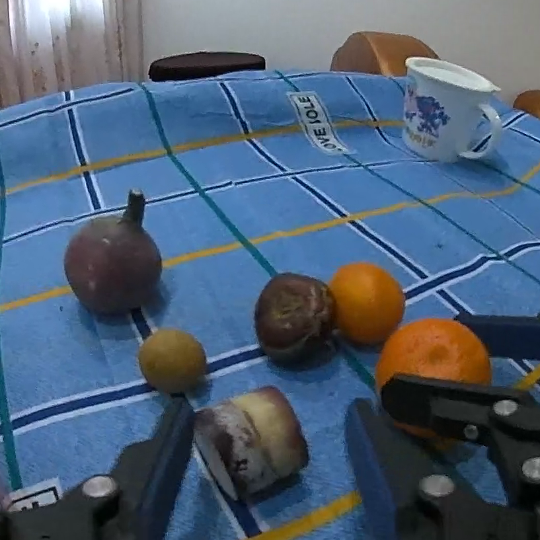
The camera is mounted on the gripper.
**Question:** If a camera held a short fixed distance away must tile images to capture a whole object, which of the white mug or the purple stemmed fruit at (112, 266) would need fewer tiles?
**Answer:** the purple stemmed fruit

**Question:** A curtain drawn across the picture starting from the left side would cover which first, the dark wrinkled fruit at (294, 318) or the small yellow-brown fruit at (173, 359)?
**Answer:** the small yellow-brown fruit

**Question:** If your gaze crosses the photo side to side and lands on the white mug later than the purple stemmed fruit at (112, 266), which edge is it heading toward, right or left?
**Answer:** right

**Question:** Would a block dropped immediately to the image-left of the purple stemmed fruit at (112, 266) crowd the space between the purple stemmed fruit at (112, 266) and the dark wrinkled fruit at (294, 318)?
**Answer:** no

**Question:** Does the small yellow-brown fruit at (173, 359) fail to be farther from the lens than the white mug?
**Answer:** yes

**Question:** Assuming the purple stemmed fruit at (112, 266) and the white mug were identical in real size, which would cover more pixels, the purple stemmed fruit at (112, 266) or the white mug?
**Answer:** the purple stemmed fruit

